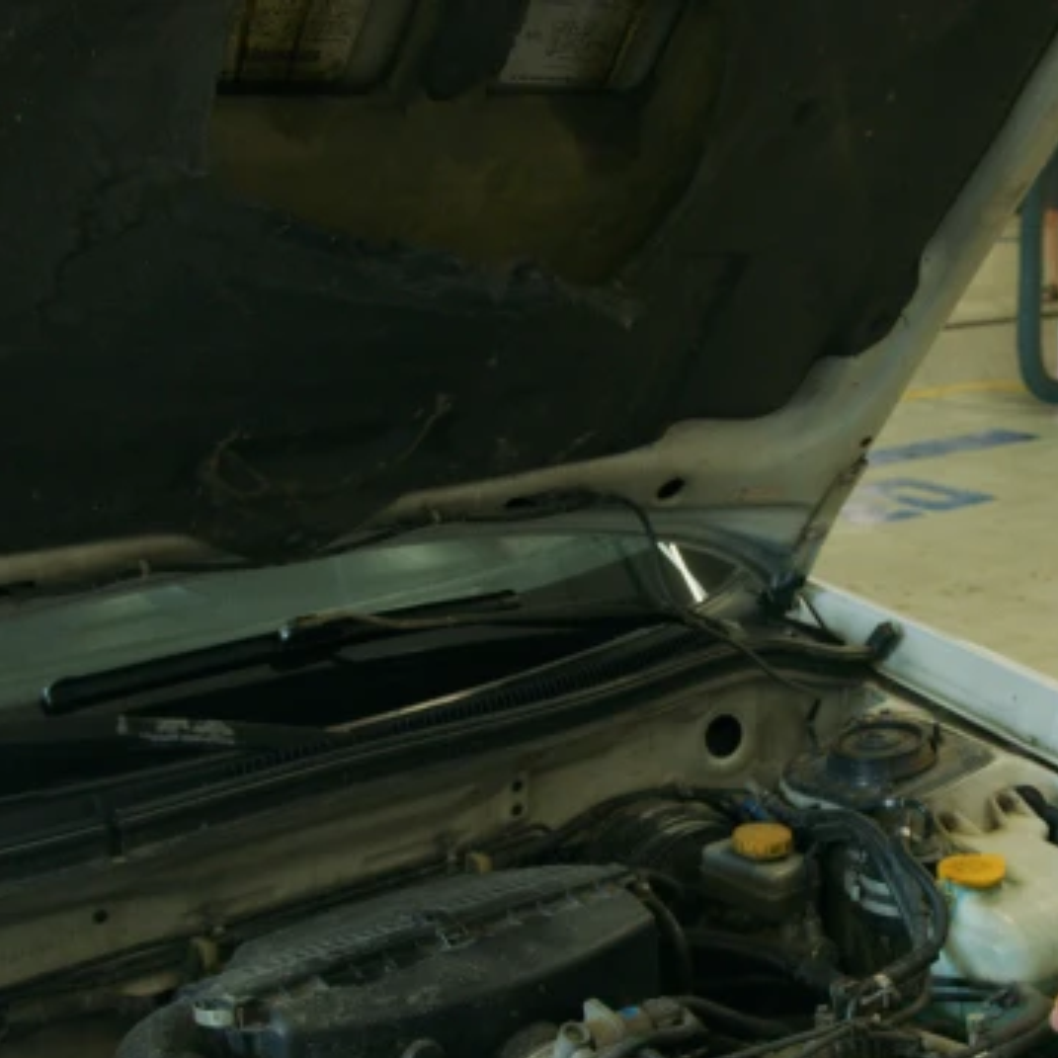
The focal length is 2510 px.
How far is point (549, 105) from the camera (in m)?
1.824
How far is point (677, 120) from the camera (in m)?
1.882
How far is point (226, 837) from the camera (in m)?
1.984
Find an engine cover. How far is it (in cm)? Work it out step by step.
Pixel: (431, 979)
Endpoints: (205, 1026), (650, 920)
Size in pixels = √((650 − 205)² + (1026 − 920)²) = 457 px
Physical size ≈ 34.7 cm
Distance from the camera = focal length × physical size ÷ size in pixels = 2510 × 34.7 ÷ 457 = 190.6 cm
